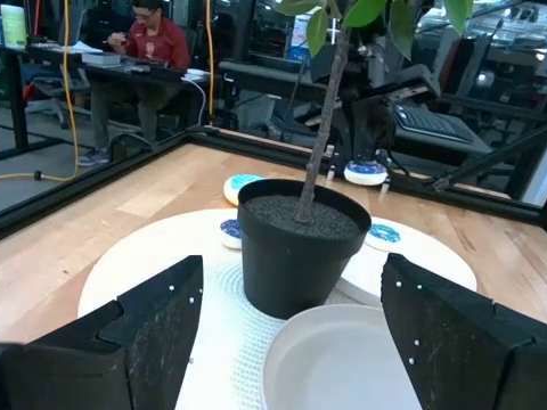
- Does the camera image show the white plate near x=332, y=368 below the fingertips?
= yes
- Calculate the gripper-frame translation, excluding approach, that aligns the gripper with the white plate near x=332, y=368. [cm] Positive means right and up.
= (4.6, -16.4)
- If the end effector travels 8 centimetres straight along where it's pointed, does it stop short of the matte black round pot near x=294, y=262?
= yes
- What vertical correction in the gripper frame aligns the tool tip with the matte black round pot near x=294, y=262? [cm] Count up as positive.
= -8.8
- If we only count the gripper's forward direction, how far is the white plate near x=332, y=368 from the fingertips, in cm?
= 13.6
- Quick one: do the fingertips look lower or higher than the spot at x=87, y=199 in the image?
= lower
